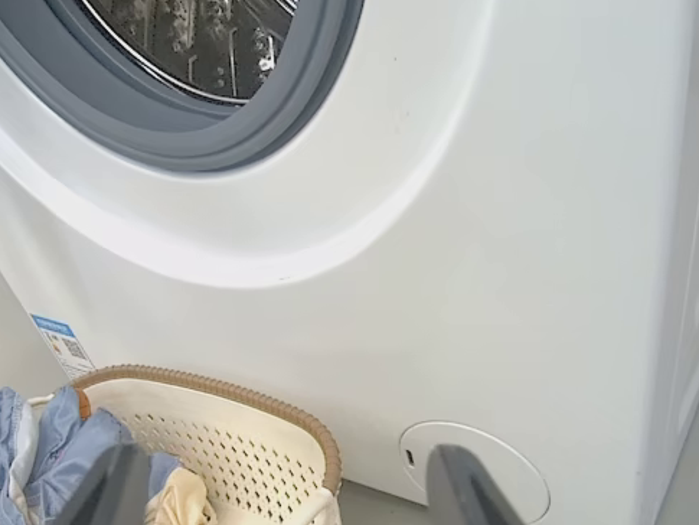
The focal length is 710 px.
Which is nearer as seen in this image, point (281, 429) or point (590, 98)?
point (590, 98)

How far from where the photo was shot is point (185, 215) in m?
0.479

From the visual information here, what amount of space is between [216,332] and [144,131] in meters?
0.152

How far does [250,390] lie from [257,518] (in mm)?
126

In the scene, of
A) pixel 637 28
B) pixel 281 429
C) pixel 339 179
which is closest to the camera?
pixel 637 28

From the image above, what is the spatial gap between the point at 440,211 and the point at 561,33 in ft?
0.325

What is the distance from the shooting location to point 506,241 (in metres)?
0.343

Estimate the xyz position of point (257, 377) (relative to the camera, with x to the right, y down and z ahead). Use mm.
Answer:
(-69, 86, 528)

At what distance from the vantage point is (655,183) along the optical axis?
29.4 cm

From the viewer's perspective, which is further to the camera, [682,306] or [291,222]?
[291,222]

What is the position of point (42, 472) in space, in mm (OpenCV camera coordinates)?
(-214, 146, 464)

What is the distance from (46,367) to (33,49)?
44.1 centimetres

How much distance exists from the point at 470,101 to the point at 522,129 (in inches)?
0.95

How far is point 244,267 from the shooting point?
0.470 m

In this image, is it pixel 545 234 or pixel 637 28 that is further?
pixel 545 234

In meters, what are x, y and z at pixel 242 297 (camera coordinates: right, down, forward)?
(-0.071, 0.023, 0.474)

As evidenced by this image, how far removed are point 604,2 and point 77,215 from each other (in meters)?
0.393

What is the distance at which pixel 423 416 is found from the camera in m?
0.456

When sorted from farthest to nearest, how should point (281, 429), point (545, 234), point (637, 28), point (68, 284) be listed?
point (68, 284)
point (281, 429)
point (545, 234)
point (637, 28)

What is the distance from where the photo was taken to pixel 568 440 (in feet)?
1.326

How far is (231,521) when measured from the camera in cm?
55.5

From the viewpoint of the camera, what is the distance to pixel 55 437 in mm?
484

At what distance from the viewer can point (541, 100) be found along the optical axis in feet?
0.973
